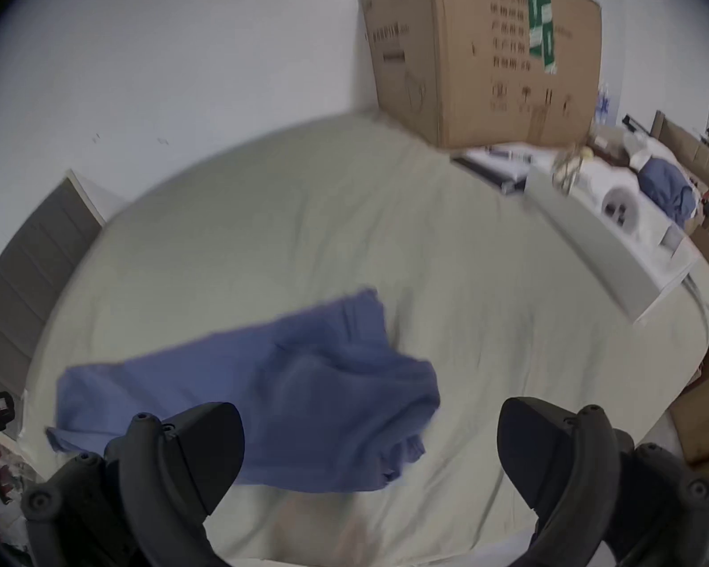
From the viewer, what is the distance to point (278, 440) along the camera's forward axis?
19.2 centimetres

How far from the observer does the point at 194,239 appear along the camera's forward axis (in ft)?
1.426

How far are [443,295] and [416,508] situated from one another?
20.8 centimetres

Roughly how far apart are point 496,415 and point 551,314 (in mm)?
129

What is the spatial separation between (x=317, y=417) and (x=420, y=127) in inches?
26.03

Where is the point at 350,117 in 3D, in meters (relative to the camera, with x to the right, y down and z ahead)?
(-0.022, -0.608, 0.800)

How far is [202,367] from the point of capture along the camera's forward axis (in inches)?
9.99

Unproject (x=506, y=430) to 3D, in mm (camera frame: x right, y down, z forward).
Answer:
(59, 58, 76)

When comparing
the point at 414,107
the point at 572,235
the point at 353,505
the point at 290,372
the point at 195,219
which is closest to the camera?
the point at 353,505

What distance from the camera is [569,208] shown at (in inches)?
9.98

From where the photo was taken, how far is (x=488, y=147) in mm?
474

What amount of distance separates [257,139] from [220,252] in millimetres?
720

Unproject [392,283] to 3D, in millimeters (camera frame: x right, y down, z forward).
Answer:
(43, 0, 281)

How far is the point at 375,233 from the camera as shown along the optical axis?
1.113 feet

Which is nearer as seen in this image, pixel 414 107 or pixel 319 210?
pixel 319 210

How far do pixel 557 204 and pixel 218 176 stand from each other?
0.823m

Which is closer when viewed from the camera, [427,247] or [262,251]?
[427,247]

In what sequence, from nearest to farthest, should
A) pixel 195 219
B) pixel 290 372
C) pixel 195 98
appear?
1. pixel 290 372
2. pixel 195 219
3. pixel 195 98

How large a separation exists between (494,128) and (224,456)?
680mm

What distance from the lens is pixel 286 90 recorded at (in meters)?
0.786

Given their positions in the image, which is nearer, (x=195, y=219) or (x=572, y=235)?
(x=572, y=235)

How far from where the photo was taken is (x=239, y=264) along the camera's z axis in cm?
35.3

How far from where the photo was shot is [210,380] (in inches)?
9.54
